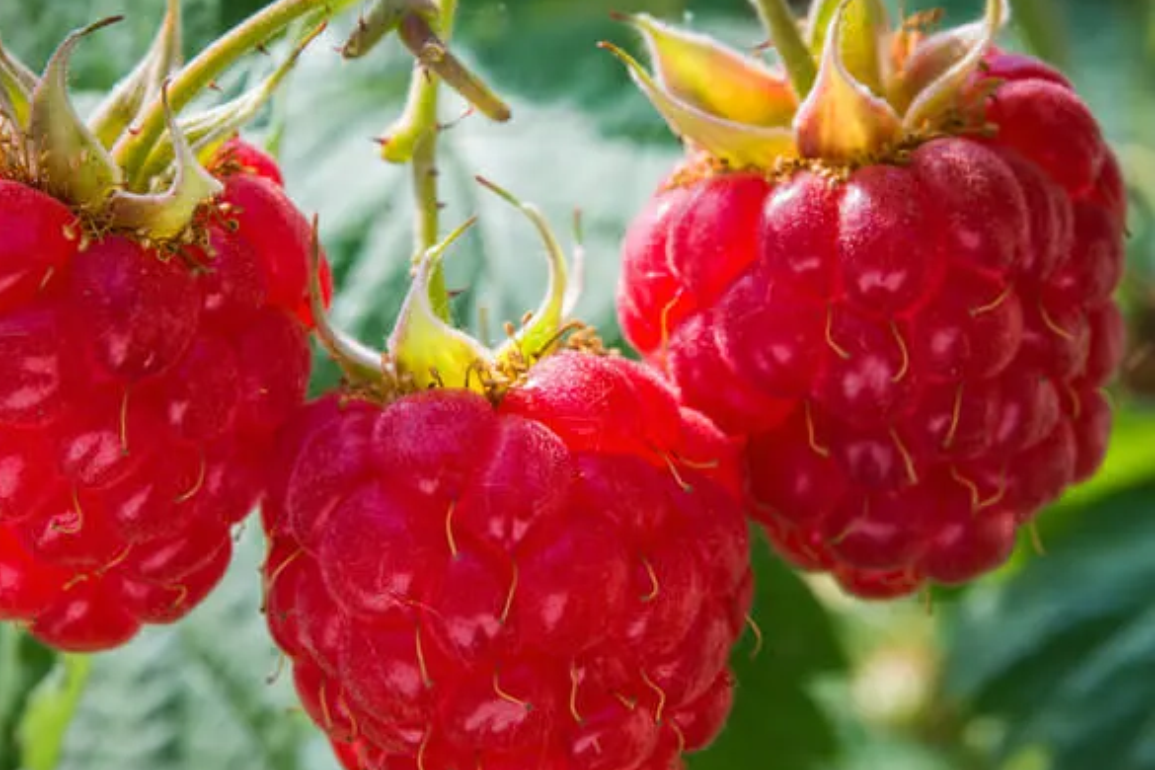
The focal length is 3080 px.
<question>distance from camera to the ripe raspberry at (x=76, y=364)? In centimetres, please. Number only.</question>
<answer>12.5</answer>
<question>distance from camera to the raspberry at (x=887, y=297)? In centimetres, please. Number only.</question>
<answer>12.8</answer>
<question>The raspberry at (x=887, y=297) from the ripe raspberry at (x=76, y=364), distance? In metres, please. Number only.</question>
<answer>0.034</answer>
